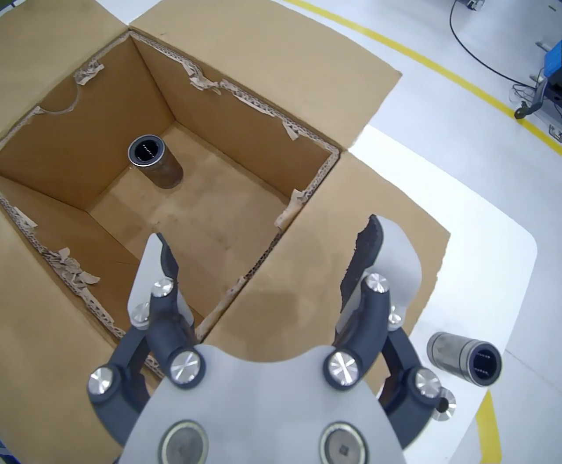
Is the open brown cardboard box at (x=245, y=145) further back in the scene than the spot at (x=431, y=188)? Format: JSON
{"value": false}
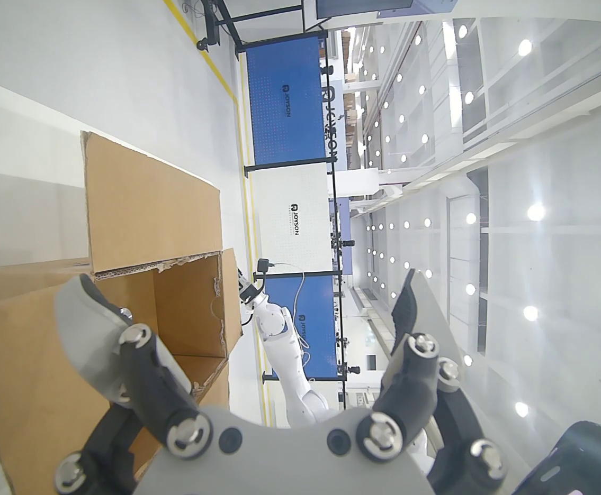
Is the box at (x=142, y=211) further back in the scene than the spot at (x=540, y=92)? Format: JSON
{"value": false}
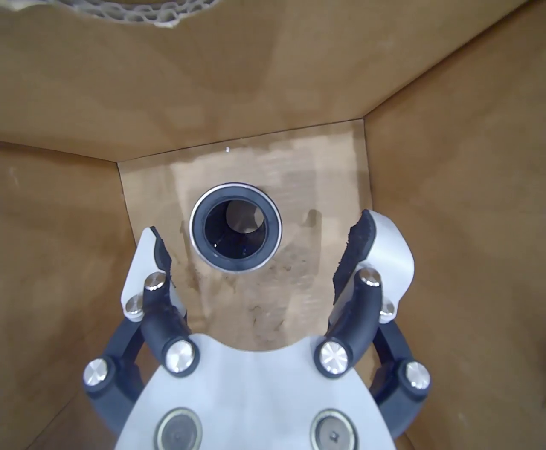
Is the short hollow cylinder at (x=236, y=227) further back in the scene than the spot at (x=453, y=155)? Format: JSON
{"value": true}
